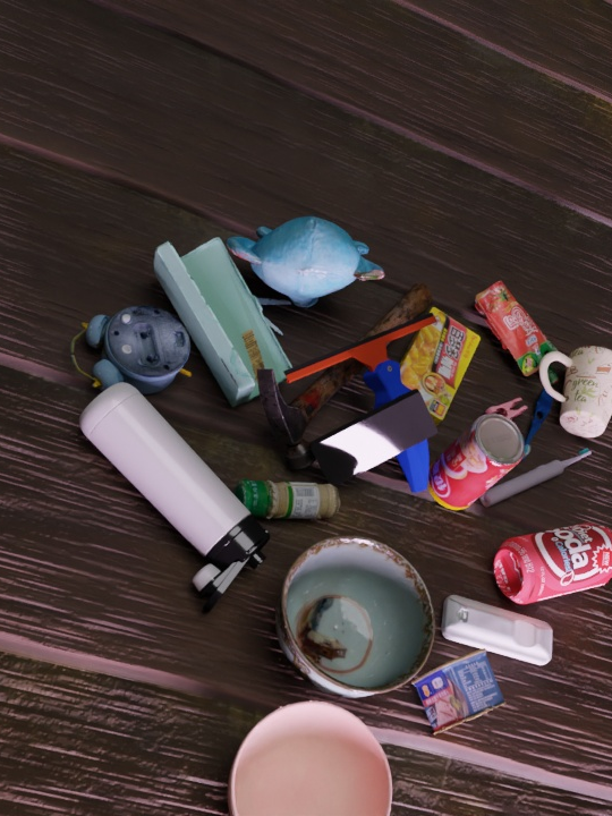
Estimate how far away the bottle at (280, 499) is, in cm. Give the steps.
Opposite edges: (235, 495), (339, 500)
True size parallel to the image plane ≈ 11.0 cm
Size in pixels = √((339 - 235)² + (500 - 495)²) = 104 px
Focal length ≈ 1040 px
Distance = focal length × true size / size in pixels = 1040 × 11.0 / 104 = 110.0 cm
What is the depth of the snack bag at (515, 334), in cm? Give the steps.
Opposite edges: (479, 292), (537, 372)
True size parallel to the image plane ≈ 13.1 cm
Size in pixels = √((537 - 479)² + (372 - 292)²) = 99 px
Distance = focal length × true size / size in pixels = 1040 × 13.1 / 99 = 137.6 cm
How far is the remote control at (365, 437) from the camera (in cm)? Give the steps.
Opposite edges: (319, 467), (428, 411)
True size parallel to the image plane ≈ 13.4 cm
Size in pixels = √((428 - 319)² + (467 - 411)²) = 123 px
Distance = focal length × true size / size in pixels = 1040 × 13.4 / 123 = 113.3 cm
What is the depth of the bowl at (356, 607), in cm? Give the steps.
Opposite edges: (354, 536), (354, 698)
True size parallel to the image plane ≈ 16.1 cm
Size in pixels = 698 - 536 = 162 px
Distance = focal length × true size / size in pixels = 1040 × 16.1 / 162 = 103.4 cm
